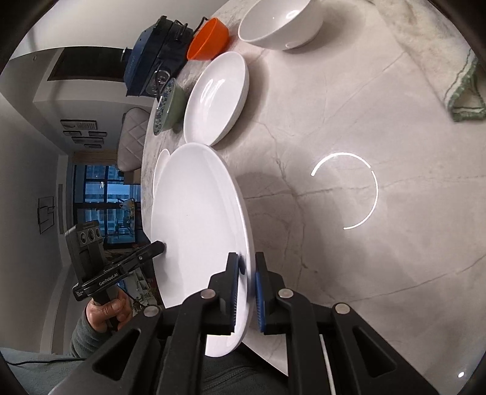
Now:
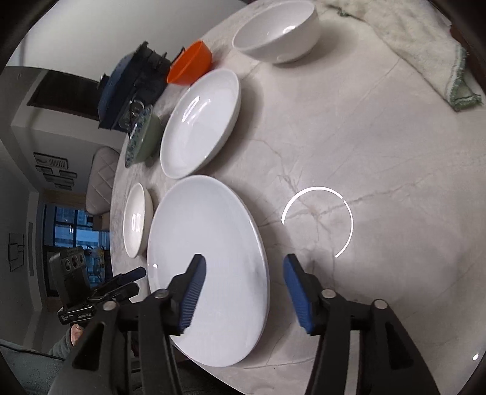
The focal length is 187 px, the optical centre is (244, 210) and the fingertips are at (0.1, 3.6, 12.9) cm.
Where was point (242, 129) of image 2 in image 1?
[251, 111]
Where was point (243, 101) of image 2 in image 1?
[251, 84]
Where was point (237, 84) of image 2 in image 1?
[244, 69]
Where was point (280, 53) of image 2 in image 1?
[283, 42]
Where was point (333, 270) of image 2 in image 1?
[302, 243]
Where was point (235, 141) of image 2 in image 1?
[244, 121]
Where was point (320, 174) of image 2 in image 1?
[303, 162]
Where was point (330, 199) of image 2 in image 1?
[307, 185]
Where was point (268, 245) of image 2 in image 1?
[259, 213]
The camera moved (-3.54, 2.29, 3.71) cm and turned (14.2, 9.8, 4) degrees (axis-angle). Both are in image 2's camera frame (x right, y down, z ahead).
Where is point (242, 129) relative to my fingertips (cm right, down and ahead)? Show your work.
Same point in image 1: (251, 111)
Lens distortion: too large to triangulate
Depth ≈ 19.4 cm
Right of the camera ≈ -0.1 cm
Down from the camera ≈ -9.0 cm
From the fingertips = (right, down, depth) - fingertips = (-0.1, -9.0, 19.4) - (0.1, 3.6, 12.9) = (-0.2, -12.6, 6.5) cm
Between the fingers? no
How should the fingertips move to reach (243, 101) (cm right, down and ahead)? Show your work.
Same point in image 1: (251, 84)
Lens distortion: too large to triangulate
Depth ≈ 20.2 cm
Right of the camera ≈ -0.1 cm
Down from the camera ≈ -13.5 cm
From the fingertips = (right, down, depth) - fingertips = (-0.1, -13.5, 20.2) - (0.1, 3.6, 12.9) = (-0.2, -17.1, 7.3) cm
Between the fingers? no
